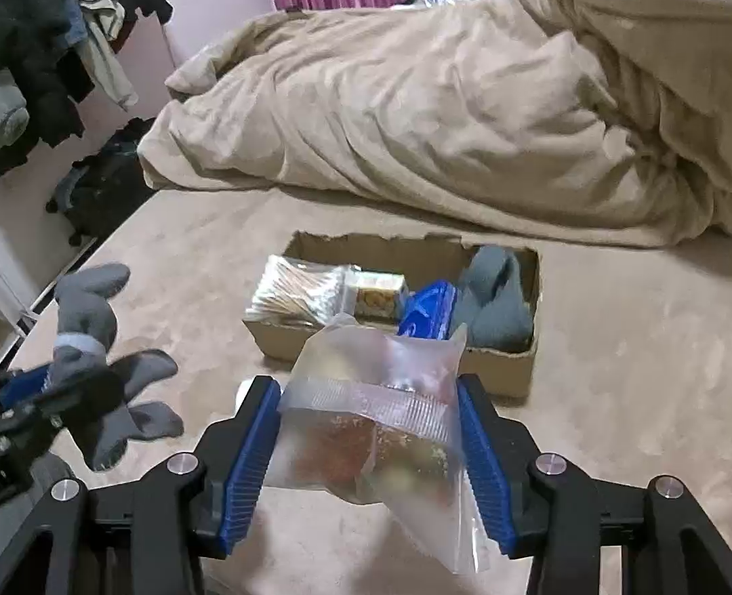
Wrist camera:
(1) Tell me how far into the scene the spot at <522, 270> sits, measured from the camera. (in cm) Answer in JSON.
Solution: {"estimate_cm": 37.1}
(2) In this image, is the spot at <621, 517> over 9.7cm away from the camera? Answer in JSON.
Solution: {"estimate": false}
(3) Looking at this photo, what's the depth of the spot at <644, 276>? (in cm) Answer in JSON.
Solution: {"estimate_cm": 39.8}
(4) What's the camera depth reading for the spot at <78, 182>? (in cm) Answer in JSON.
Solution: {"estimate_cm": 133.1}
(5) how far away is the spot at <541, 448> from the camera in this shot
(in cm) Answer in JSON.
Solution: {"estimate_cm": 29.8}
